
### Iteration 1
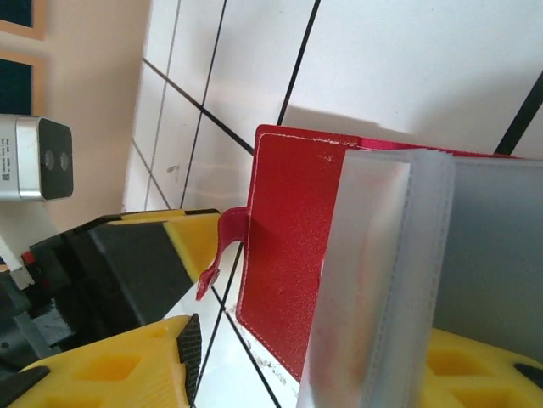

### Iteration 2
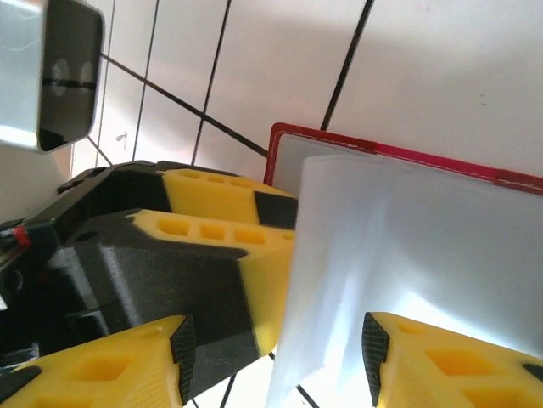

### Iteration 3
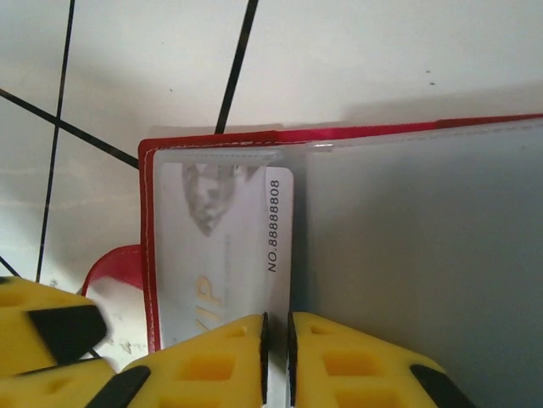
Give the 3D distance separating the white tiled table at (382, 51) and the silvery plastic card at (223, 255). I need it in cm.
7.1
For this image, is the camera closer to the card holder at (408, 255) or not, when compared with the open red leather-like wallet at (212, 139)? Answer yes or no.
yes
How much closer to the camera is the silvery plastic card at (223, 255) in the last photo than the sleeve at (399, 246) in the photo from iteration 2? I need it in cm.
2.8
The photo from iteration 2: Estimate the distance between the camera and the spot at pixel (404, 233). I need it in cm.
12.9
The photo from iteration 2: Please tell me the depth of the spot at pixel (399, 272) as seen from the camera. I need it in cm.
13.1
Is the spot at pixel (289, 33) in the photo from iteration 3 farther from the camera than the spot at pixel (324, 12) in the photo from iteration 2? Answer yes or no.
no
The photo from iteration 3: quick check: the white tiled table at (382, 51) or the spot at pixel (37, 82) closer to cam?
white tiled table at (382, 51)
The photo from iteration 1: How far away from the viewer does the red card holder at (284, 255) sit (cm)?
14.9
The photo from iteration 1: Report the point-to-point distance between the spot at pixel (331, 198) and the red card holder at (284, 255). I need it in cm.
3.6
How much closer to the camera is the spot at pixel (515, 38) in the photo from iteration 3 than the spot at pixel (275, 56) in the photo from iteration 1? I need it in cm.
10.1
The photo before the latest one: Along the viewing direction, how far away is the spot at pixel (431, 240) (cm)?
12.2
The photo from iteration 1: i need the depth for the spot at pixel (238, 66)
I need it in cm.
20.5
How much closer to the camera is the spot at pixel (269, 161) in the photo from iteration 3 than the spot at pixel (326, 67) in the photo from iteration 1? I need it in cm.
4.9
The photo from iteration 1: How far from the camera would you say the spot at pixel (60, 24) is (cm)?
39.9
